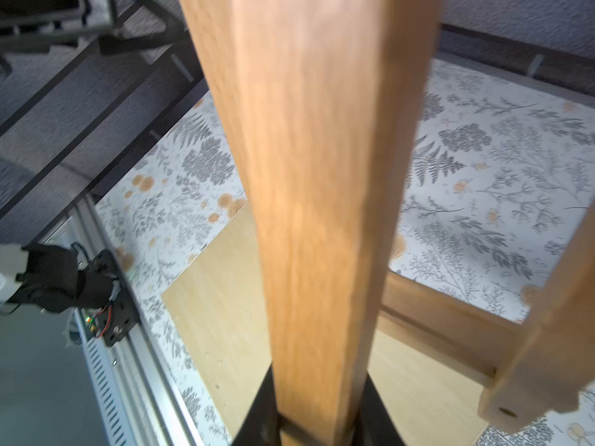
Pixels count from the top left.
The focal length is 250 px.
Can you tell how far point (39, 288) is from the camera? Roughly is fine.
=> About 40 centimeters
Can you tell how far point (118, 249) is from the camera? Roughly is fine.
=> About 57 centimeters
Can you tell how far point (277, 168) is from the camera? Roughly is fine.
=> About 4 centimeters
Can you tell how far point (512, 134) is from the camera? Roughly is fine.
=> About 36 centimeters
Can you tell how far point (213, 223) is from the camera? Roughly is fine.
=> About 50 centimeters
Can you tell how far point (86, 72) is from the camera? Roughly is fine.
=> About 57 centimeters
